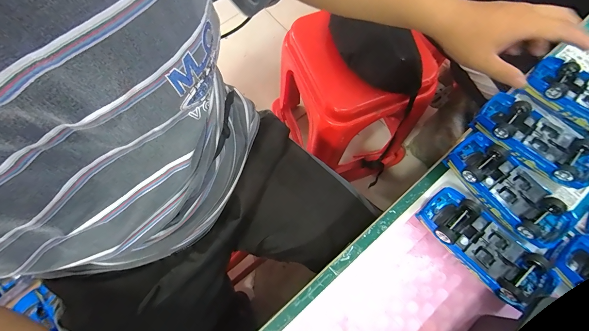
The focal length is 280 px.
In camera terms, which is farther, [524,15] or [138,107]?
[524,15]

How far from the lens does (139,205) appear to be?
11.39 inches

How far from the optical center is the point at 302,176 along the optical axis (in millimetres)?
479

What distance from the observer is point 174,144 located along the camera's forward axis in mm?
281

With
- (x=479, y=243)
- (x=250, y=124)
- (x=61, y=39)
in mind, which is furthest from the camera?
(x=250, y=124)

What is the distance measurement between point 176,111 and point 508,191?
353 mm

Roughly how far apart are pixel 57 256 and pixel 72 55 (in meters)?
0.206

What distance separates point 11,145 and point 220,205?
0.805ft

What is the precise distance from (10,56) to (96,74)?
0.041m

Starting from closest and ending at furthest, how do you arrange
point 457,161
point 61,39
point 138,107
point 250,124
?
1. point 61,39
2. point 138,107
3. point 457,161
4. point 250,124

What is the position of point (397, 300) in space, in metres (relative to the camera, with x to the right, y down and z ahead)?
(0.112, 0.146, 0.303)

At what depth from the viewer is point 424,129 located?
114.8 cm

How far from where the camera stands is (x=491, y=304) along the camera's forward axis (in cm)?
30.3

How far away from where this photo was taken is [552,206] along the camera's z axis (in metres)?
0.299

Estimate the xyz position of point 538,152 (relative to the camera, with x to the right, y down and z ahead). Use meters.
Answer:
(0.276, -0.015, 0.317)

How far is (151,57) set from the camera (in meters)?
0.204

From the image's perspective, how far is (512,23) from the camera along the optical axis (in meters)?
0.318

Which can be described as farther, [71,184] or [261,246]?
[261,246]

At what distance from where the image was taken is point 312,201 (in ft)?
1.547

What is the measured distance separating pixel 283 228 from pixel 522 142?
13.80 inches

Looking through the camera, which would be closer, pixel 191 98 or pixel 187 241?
pixel 191 98

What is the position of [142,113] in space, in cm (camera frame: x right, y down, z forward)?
(-12.3, -4.2, 22.7)

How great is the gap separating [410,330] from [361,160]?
2.229 feet
